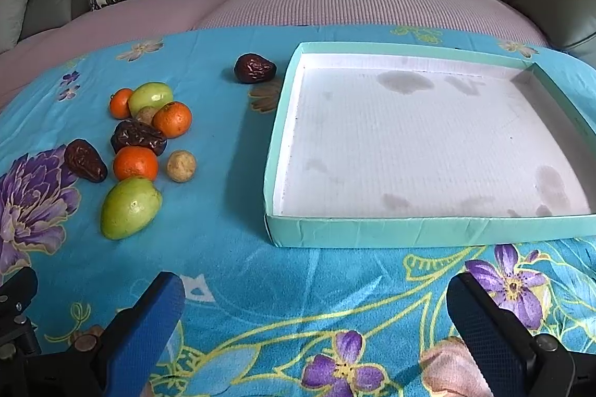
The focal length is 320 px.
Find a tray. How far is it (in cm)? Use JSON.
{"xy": [397, 145], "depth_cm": 25.0}
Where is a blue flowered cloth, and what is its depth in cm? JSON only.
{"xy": [310, 375], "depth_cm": 14.1}
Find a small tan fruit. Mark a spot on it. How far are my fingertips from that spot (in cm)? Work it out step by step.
Where the fingertips would meet: pixel (315, 272), depth ≈ 12.9 cm
Small tan fruit: pixel (180, 163), depth ≈ 22.5 cm
Ahead = object depth - fingertip depth = 22.5 - 12.9 = 9.6 cm
Right of the fingertips ≈ -10.1 cm
Down from the fingertips ≈ -5.2 cm
Straight-line distance = √(ahead² + right² + down²) = √(9.6² + (-10.1)² + (-5.2)²) = 14.9 cm
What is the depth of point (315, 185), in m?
0.22
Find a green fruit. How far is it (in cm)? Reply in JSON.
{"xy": [133, 201], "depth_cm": 19.3}
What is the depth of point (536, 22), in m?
0.51
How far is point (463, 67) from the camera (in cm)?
32.4
